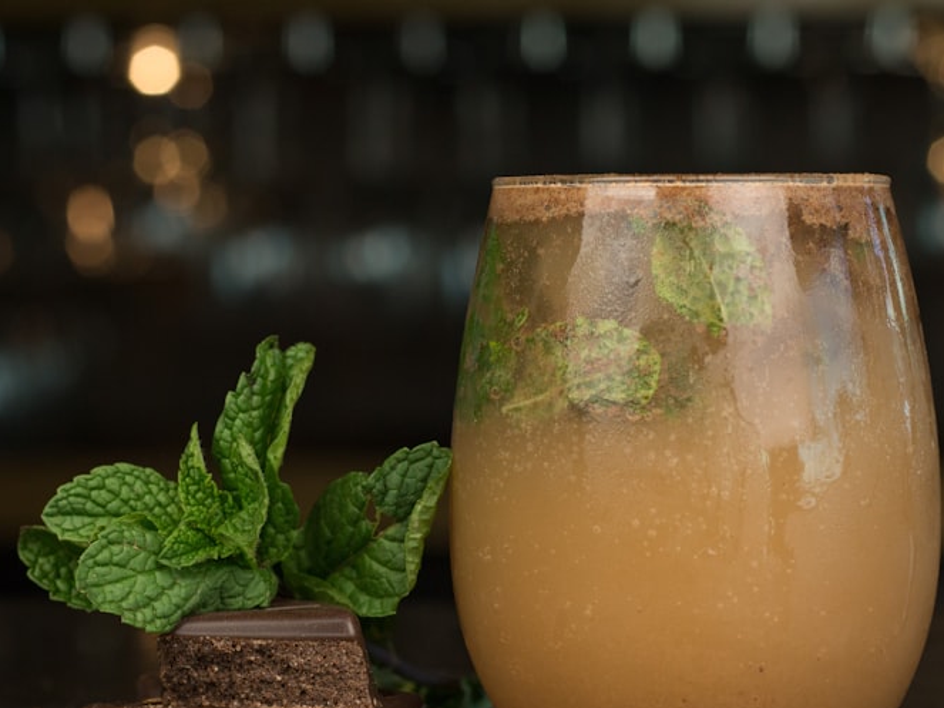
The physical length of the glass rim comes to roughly 7.2 centimetres.
